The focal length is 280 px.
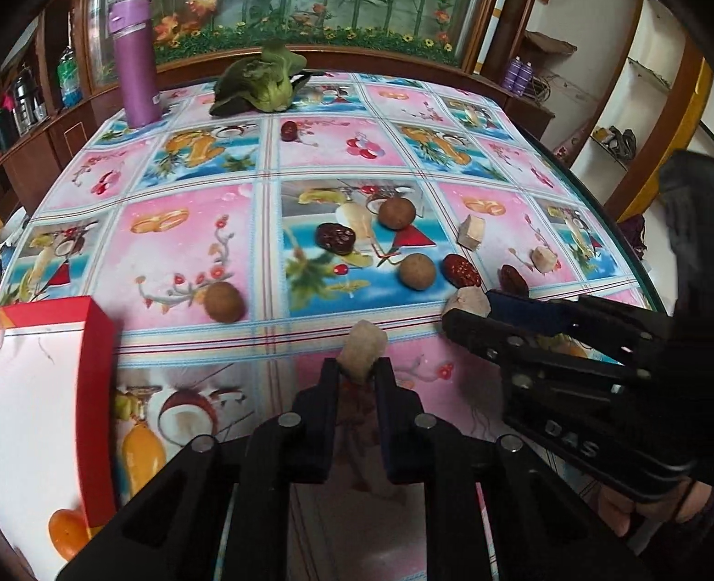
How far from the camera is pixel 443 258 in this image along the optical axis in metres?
0.195

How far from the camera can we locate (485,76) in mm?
1114

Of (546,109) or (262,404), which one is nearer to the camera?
(262,404)

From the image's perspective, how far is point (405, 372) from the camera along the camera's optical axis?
14.2 cm

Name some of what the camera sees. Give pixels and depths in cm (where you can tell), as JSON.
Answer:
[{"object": "pale chunk", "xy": [363, 350], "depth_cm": 11.0}, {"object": "cloth", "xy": [183, 242], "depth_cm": 16.8}, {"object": "red box", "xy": [98, 361]}]

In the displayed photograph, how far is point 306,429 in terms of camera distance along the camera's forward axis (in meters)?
0.073

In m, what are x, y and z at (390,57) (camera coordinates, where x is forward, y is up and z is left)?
(0.899, 1.003, -0.148)

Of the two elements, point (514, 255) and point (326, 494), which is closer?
point (326, 494)

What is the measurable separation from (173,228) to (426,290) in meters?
0.185

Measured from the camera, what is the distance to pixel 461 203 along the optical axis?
240mm

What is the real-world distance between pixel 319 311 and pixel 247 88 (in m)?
0.303

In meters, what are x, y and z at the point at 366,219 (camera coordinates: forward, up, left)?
(0.204, 0.053, -0.007)

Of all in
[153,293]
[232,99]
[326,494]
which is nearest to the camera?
[326,494]

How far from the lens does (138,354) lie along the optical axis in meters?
0.120

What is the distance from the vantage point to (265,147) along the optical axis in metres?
0.247

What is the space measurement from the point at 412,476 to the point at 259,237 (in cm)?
16.6

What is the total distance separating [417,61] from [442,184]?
1159 mm

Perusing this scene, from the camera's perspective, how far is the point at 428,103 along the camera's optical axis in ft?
1.324
